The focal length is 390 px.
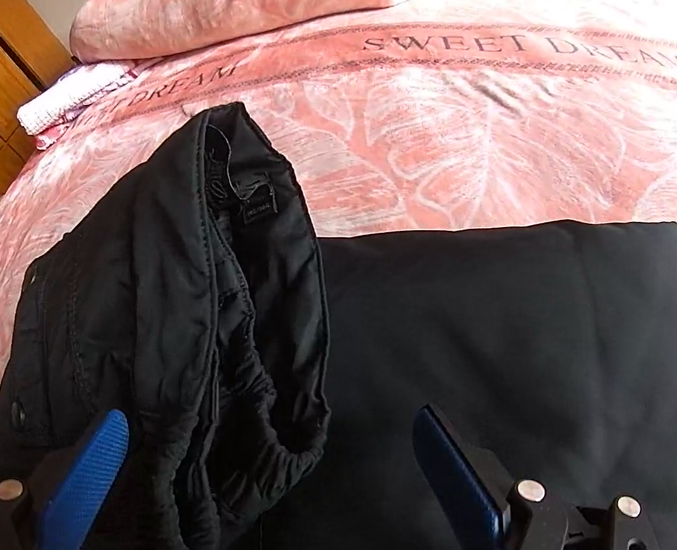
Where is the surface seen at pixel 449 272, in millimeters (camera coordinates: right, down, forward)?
(42, -2, 145)

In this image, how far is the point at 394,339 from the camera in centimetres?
14.7

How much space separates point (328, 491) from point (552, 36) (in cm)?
48.3

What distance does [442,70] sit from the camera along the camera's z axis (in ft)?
1.08

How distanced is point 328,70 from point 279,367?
347 mm

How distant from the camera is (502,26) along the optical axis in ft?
1.21

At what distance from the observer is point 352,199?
10.36 inches

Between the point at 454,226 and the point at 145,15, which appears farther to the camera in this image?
the point at 145,15

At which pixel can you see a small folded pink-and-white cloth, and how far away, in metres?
(65,98), 0.577 metres

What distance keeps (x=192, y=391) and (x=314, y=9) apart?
55.5 centimetres

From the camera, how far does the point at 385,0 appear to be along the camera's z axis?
0.46 m

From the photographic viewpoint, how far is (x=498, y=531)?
64mm

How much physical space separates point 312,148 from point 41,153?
0.71 m

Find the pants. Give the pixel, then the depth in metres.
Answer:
[525,367], 0.125 metres

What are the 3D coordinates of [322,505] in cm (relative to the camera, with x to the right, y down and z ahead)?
(-0.3, 9.0, 13.5)

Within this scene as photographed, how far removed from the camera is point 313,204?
271 mm

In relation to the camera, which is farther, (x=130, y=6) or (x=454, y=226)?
(x=130, y=6)

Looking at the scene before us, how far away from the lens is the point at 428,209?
0.798 feet

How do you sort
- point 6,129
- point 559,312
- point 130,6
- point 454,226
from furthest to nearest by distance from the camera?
1. point 6,129
2. point 130,6
3. point 454,226
4. point 559,312
